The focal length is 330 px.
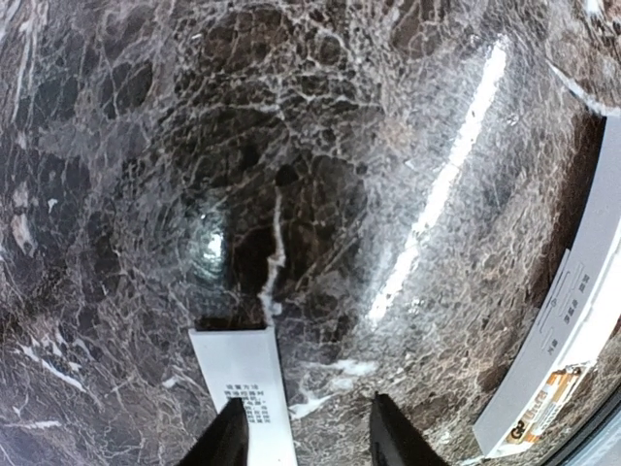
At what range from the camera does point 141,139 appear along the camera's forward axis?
0.279 feet

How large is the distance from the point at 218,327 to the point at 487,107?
11.0 cm

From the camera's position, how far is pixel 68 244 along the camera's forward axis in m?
0.096

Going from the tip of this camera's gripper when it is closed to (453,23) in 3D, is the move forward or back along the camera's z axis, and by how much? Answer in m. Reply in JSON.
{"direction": "back", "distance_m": 0.019}

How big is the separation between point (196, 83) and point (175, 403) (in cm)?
12.3

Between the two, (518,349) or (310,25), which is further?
(518,349)

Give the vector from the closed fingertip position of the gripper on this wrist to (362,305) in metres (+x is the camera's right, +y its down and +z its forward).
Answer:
(0.017, -0.031, 0.013)

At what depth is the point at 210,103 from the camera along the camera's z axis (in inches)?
3.24

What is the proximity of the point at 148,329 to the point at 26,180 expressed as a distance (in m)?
0.070

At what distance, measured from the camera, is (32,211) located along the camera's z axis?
0.300 feet

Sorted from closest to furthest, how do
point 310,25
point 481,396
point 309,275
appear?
point 310,25 < point 309,275 < point 481,396

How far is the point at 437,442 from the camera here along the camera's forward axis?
13.8 centimetres

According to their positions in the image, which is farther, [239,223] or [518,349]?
[518,349]

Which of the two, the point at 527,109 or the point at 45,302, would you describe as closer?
the point at 527,109

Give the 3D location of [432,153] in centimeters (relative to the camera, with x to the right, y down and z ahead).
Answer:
(3.7, -2.3, 8.8)

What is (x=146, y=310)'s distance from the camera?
0.105 m

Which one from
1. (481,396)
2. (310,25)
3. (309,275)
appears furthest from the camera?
(481,396)

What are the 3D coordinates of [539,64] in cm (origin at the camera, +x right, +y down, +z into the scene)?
(7.4, -5.3, 7.6)

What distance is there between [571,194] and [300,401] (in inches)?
5.12

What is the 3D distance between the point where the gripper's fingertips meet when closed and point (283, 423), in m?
0.042

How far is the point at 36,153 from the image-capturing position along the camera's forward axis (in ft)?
0.277

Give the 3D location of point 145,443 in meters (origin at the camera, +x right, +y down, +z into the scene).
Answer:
(-0.082, 0.109, 0.137)

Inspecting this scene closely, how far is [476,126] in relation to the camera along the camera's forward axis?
0.277 feet

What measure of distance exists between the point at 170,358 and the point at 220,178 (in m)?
0.072

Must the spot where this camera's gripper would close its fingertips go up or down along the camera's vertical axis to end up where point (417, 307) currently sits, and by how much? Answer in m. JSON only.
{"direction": "up", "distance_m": 0.029}

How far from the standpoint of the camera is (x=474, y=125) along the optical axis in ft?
0.277

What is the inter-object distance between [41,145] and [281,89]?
8.1 cm
